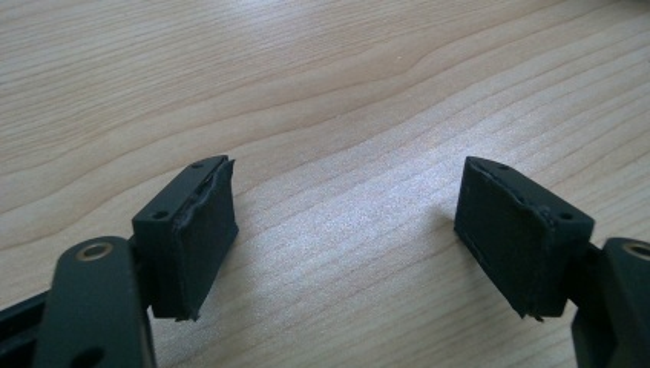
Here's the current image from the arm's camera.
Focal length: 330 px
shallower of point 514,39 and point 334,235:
point 334,235
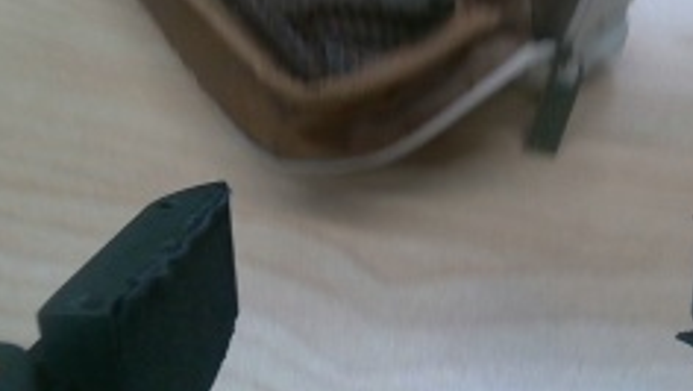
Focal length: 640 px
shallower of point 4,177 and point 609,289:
point 609,289
